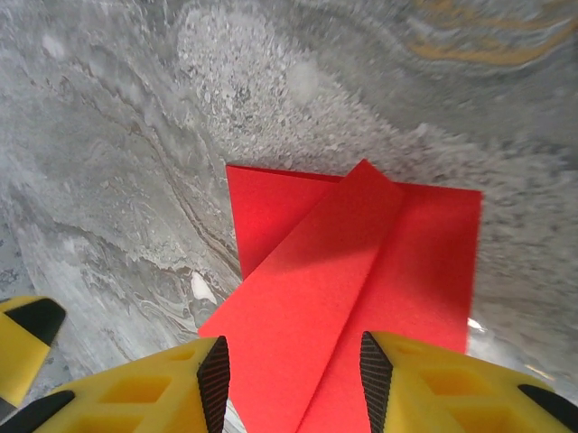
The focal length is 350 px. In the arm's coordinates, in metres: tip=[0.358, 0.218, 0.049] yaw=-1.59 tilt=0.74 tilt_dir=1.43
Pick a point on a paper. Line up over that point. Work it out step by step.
Paper: pixel (334, 262)
Where the gripper would land: (342, 312)
Gap right in the image ~ -0.003 m
Gap up in the image ~ 0.017 m
Image right, in the arm's axes = (cos(yaw), sin(yaw)) = (cos(-1.59), sin(-1.59)) = (-0.019, -1.000)
Image up, in the arm's axes = (-sin(yaw), cos(yaw)) = (1.000, -0.019)
Move = gap right * image right + gap up * image up = -0.003 * (-0.019, -1.000) + 0.017 * (1.000, -0.019) = (0.017, 0.003) m
Target = tip + move = (0.358, 0.218) + (0.017, 0.003) = (0.375, 0.221) m
Length of the move = sqrt(0.017**2 + 0.003**2) = 0.017 m
Lined up before the move (within 0.02 m)? 0.017 < 0.02, so yes
